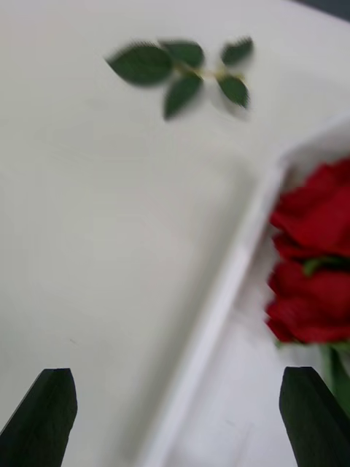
If the big green leaf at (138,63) were picked up and set down at the red flower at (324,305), it would have traveled across the image to the right.
In this shot, the vertical image direction of the big green leaf with respect to the red flower is up.
the big green leaf is the destination; in depth from the camera, the red flower goes farther
